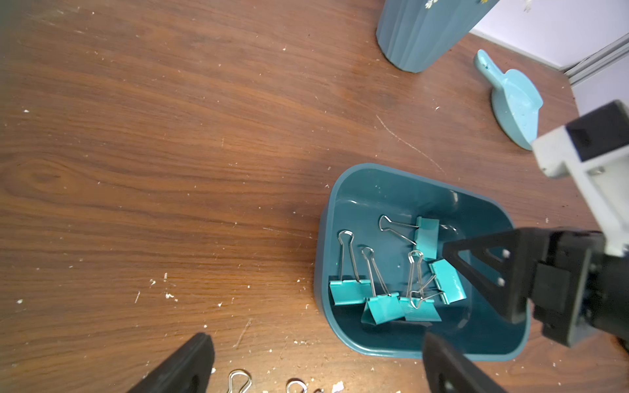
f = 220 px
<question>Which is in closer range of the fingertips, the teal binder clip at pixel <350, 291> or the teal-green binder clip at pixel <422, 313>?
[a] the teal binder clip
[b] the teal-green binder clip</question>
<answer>a</answer>
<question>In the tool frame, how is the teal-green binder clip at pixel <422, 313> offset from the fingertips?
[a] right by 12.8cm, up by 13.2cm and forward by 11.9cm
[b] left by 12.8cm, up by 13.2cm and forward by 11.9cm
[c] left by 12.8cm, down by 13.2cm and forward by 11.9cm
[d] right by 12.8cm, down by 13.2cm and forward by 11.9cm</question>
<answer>d</answer>
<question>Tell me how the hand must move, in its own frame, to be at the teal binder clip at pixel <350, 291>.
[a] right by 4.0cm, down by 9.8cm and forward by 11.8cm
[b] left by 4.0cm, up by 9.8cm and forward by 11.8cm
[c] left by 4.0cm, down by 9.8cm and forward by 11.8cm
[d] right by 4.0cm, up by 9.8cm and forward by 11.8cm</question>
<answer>a</answer>
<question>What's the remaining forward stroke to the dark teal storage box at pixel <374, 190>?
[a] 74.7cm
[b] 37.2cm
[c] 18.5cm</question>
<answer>c</answer>
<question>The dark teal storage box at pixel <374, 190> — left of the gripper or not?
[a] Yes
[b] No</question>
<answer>b</answer>
